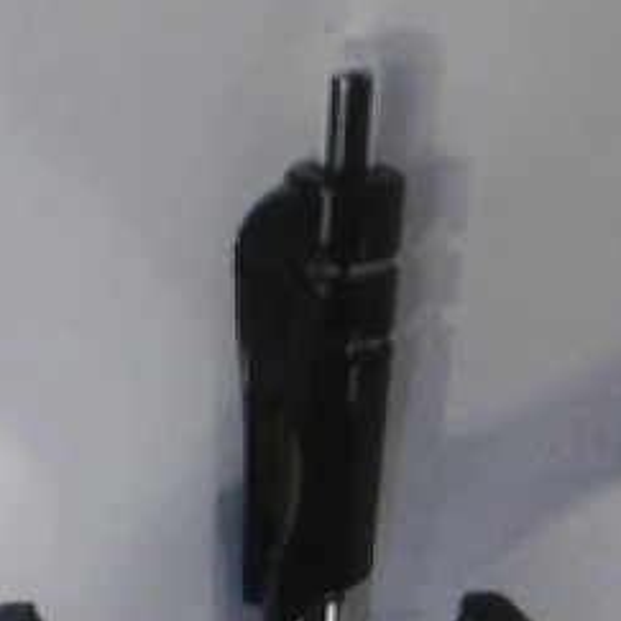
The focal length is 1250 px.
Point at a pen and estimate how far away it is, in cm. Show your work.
Position in the image: (320, 244)
Edge pixels: (244, 547), (374, 557)
Apparent span = sqrt((374 - 244)^2 + (557 - 547)^2) = 130 px
True span: about 1.3 cm
Depth = focal length * true span / apparent span = 1250 * 1.3 / 130 = 12.5 cm
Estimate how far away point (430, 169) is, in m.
0.121
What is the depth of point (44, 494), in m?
0.138
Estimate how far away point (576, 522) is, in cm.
13.4
